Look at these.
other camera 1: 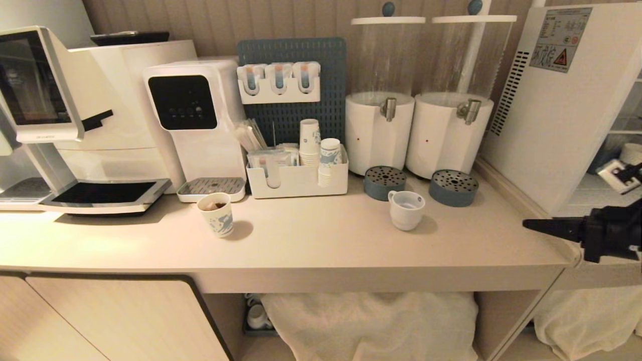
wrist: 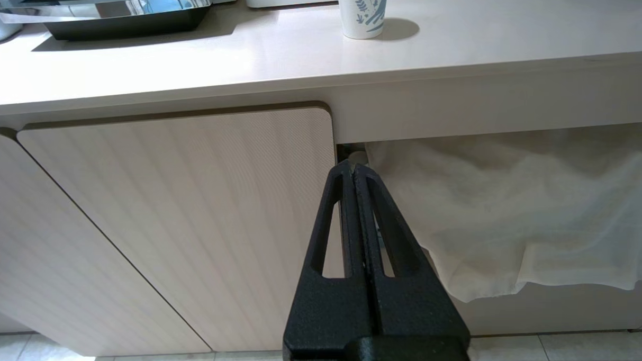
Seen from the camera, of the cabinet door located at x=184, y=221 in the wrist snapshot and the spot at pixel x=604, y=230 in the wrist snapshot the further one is the spot at pixel x=604, y=230 in the wrist snapshot.
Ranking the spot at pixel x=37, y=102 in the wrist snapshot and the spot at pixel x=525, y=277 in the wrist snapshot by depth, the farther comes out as the spot at pixel x=525, y=277 in the wrist snapshot.
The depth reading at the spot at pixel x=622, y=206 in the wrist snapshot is 66.7cm.
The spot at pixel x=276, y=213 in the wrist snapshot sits 54.9cm from the camera.
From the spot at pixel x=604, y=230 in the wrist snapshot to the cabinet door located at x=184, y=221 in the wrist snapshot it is 81.0cm.
